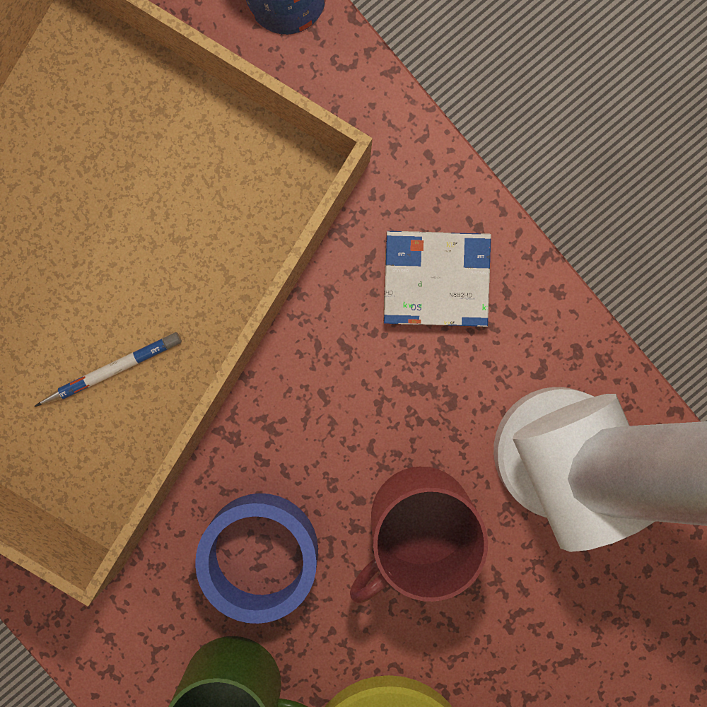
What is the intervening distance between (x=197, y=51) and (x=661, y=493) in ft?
1.519

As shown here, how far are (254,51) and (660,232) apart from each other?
0.848m

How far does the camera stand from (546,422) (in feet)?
2.583

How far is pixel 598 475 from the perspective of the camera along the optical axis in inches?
27.93

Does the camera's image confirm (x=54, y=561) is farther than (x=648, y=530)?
No

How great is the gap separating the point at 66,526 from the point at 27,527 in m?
0.056

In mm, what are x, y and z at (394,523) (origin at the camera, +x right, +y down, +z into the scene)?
(35, 143, 905)

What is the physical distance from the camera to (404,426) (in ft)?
2.971

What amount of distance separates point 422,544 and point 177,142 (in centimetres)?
39.3

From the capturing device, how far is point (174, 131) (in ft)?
2.931

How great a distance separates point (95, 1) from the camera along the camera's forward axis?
2.859ft

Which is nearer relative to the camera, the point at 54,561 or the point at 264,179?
the point at 54,561

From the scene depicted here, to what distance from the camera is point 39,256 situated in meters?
0.897

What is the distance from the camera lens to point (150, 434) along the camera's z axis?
0.903 metres

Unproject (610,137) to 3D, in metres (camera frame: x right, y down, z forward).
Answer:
(0.370, -0.311, 1.549)

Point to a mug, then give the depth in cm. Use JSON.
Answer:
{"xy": [423, 538], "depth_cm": 90.5}

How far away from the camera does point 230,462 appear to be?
907 millimetres

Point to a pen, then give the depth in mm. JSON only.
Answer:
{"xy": [113, 368], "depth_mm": 891}

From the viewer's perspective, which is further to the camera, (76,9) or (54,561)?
(76,9)
